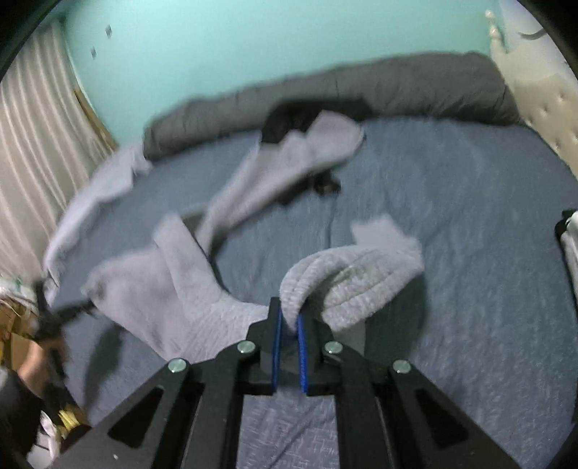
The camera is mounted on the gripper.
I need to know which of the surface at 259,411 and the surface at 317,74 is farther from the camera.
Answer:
the surface at 317,74
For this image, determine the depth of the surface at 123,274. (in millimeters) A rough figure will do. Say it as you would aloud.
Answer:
three hundred eighty-one millimetres
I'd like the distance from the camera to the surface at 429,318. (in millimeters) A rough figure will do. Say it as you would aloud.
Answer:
two hundred forty-two millimetres
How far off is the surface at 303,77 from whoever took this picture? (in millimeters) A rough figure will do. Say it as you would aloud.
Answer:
seven hundred fifteen millimetres
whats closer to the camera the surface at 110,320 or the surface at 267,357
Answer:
the surface at 267,357
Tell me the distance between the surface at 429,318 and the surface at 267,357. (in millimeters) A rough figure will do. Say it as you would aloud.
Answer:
two hundred sixty-four millimetres
